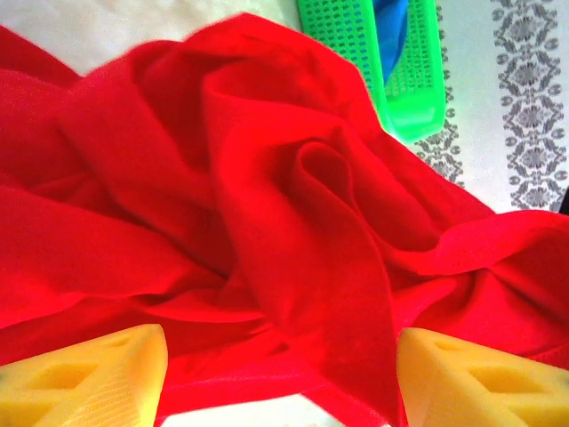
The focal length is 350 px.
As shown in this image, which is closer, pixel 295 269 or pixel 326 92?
pixel 295 269

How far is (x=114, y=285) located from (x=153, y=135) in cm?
5.2

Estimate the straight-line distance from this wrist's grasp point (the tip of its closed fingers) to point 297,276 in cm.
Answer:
2.4

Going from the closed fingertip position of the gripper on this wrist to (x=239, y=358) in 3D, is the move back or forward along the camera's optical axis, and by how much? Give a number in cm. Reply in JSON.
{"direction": "forward", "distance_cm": 2.6}

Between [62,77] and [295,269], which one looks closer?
[295,269]

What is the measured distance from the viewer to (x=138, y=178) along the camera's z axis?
12.2cm

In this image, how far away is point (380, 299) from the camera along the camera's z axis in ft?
0.344

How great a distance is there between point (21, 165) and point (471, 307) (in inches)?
6.92

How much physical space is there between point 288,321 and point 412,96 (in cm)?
52.9

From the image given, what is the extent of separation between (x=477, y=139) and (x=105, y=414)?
0.612 meters

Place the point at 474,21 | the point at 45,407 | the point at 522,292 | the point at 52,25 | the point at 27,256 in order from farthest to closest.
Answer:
the point at 474,21, the point at 52,25, the point at 522,292, the point at 27,256, the point at 45,407

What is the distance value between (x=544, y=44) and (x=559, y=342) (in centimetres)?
50.5

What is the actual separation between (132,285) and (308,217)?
62 mm

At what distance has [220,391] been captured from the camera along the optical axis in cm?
13.2

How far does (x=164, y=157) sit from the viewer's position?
0.120 metres

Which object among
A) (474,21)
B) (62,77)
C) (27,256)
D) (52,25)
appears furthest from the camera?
(474,21)

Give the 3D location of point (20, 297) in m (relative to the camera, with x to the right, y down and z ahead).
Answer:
(-0.080, 0.025, 0.107)

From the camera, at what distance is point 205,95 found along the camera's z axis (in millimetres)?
119

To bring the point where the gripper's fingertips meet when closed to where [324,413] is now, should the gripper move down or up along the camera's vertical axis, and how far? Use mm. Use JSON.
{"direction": "down", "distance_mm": 196}

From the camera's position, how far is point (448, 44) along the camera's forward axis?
1.740 feet

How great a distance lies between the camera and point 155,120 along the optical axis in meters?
0.121

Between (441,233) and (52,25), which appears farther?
(52,25)

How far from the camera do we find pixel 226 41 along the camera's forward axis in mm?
131

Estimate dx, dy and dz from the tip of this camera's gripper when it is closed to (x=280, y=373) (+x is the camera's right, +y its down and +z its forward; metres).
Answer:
(0.000, 0.023, 0.033)

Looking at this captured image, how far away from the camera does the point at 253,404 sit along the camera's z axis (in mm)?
320

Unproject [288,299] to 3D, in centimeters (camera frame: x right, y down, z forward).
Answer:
(0.3, 2.6, 10.9)

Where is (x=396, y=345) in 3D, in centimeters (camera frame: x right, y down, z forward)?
(3.3, 3.7, 9.9)
